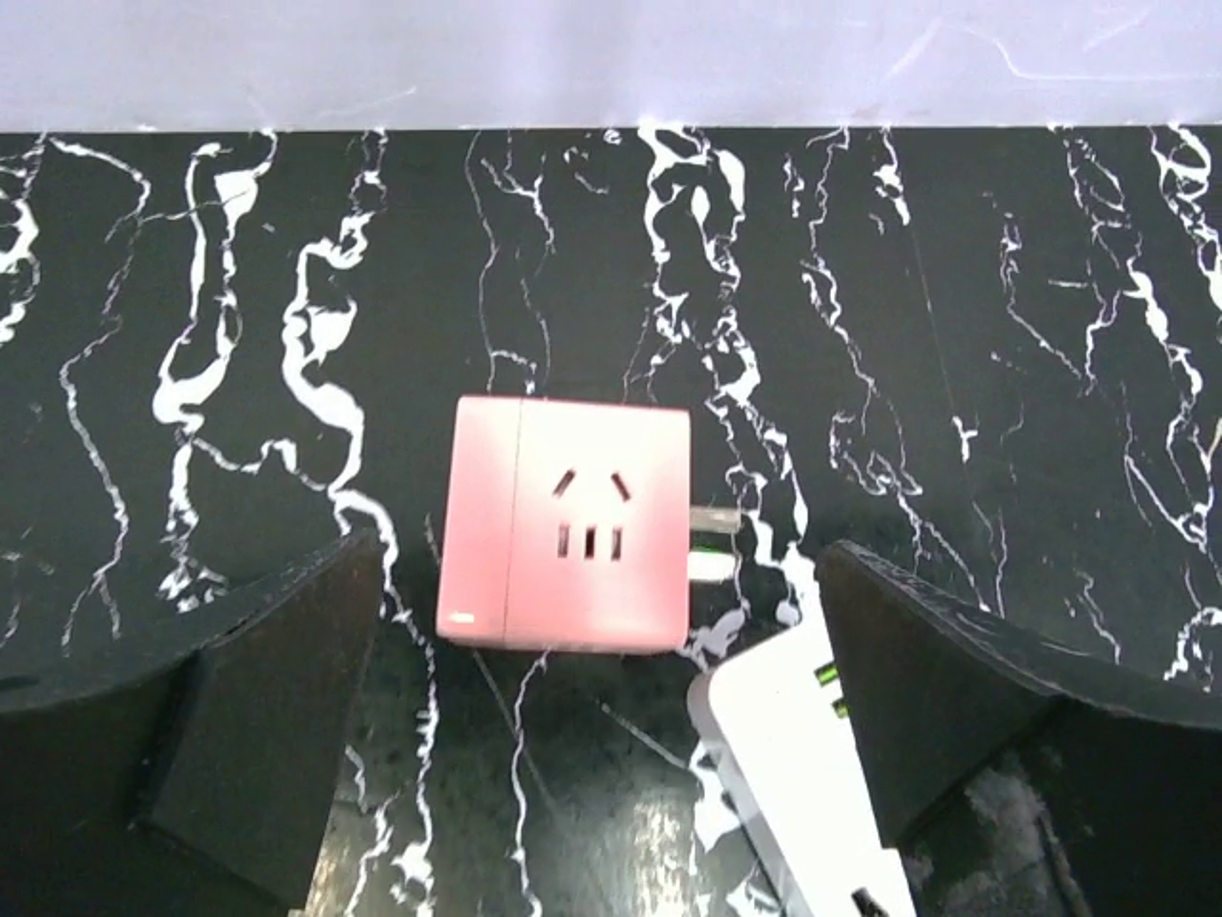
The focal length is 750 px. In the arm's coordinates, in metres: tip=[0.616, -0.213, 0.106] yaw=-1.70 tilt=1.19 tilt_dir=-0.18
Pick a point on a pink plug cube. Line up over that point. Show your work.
Pink plug cube: at (564, 520)
Going straight down, the gripper lands at: (589, 584)
Error right in the picture ≈ -0.007 m
Error up in the picture ≈ 0.015 m
Picture right, in the arm's axes = (cos(yaw), sin(yaw)) = (cos(-1.70), sin(-1.70)) = (-0.129, -0.992)
Picture up, in the arm's axes = (-sin(yaw), cos(yaw)) = (0.992, -0.129)
Move = error right × picture right + error up × picture up = -0.007 × (-0.129, -0.992) + 0.015 × (0.992, -0.129) = (0.016, 0.005) m
Target = tip + move = (0.616, -0.213) + (0.016, 0.005) = (0.632, -0.208) m
Distance to move = √(0.016² + 0.005²) = 0.017 m
Lined up already (within 0.02 m)? 0.017 < 0.02, so yes
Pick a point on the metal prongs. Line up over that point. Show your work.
Metal prongs: at (709, 568)
Going straight down, the gripper lands at: (589, 584)
Error right in the picture ≈ 0.034 m
Error up in the picture ≈ 0.008 m
Picture right, in the arm's axes = (cos(yaw), sin(yaw)) = (cos(-1.70), sin(-1.70)) = (-0.129, -0.992)
Picture up, in the arm's axes = (-sin(yaw), cos(yaw)) = (0.992, -0.129)
Move = error right × picture right + error up × picture up = 0.034 × (-0.129, -0.992) + 0.008 × (0.992, -0.129) = (0.004, -0.035) m
Target = tip + move = (0.616, -0.213) + (0.004, -0.035) = (0.620, -0.248) m
Distance to move = √(0.004² + (-0.035)²) = 0.035 m
Lined up already (within 0.02 m)? 0.035 ≥ 0.02, so no
